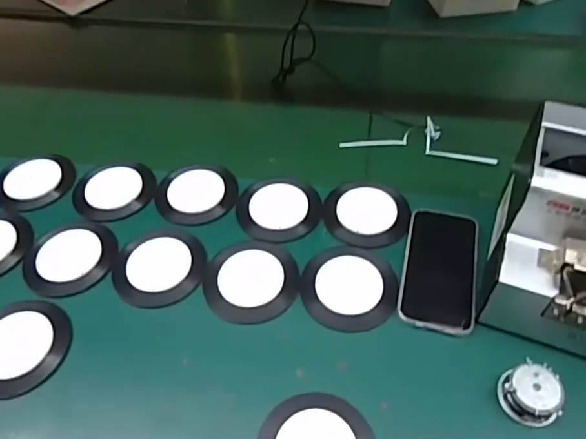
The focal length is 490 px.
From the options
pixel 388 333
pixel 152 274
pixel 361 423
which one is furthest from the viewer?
pixel 152 274

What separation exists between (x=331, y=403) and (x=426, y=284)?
159 millimetres

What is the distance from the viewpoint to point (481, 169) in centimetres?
62.9

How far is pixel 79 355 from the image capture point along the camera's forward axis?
1.579 feet

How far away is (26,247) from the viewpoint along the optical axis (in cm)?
57.0

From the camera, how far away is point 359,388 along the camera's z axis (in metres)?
0.443

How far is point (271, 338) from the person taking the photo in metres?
0.486

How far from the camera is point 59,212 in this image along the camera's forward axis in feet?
1.963

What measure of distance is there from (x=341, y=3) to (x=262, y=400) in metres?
0.766

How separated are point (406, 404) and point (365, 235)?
192mm

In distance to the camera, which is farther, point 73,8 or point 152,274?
point 73,8

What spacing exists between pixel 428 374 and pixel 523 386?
79 mm

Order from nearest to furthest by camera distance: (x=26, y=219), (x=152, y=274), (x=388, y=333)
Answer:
(x=388, y=333) → (x=152, y=274) → (x=26, y=219)

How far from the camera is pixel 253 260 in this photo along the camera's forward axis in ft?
1.730

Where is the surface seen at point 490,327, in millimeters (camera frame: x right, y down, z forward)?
(191, 104, 470)

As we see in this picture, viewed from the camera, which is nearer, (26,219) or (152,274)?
(152,274)

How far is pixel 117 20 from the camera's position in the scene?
3.252 ft

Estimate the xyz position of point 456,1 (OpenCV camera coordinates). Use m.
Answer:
(0.285, -0.380, 0.850)

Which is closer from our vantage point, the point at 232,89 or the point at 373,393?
the point at 373,393

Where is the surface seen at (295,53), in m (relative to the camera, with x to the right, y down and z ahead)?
(0.004, -0.248, 0.730)

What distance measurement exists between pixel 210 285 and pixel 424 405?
242 millimetres

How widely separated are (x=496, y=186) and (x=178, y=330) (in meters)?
0.413

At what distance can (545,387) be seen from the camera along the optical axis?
1.371 ft
